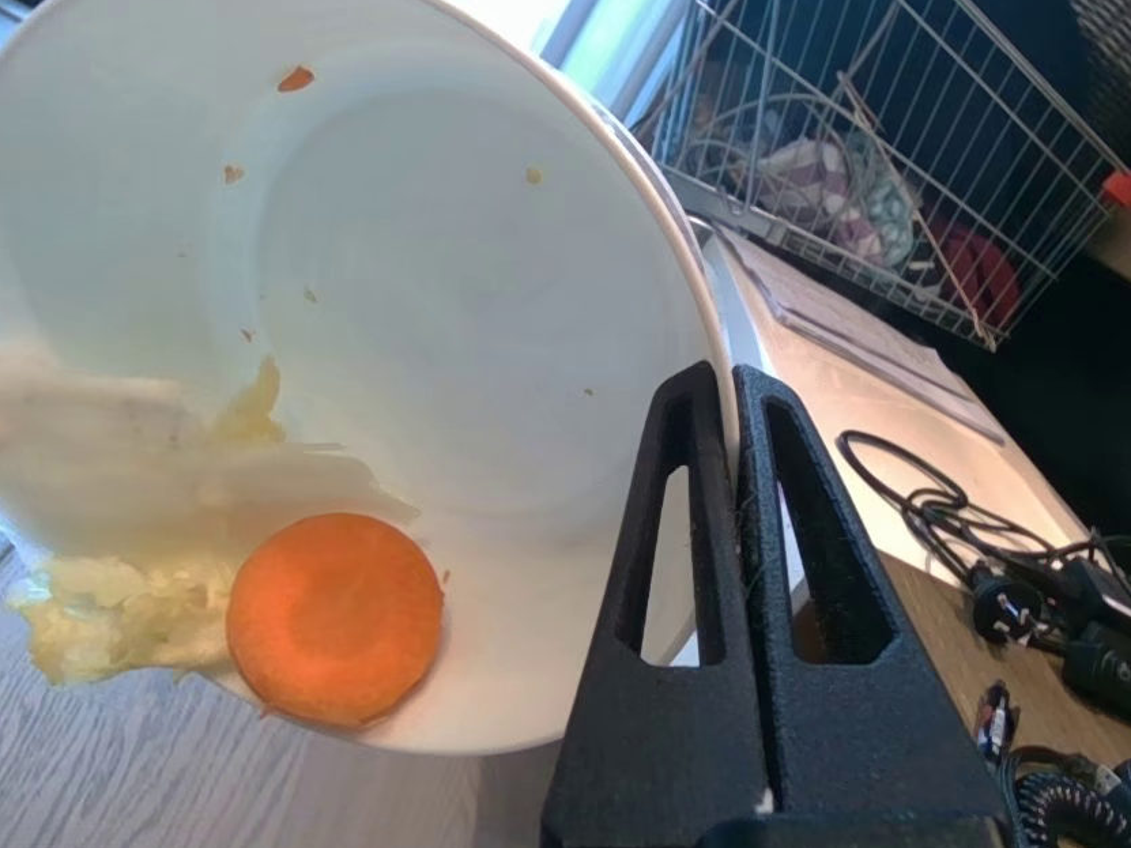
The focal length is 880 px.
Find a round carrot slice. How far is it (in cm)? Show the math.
Position in the image: (334, 602)
Opposite edges: (232, 596), (438, 640)
Size in pixels = √((438 − 232)² + (640 − 596)²) = 211 px
Real size ≈ 3.7 cm
Distance = focal length × real size / size in pixels = 880 × 3.7 / 211 = 15.4 cm
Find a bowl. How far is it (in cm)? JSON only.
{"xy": [279, 170], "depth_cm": 15.1}
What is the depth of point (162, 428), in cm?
15.4
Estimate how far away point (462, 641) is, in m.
0.170
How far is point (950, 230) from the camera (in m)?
0.923
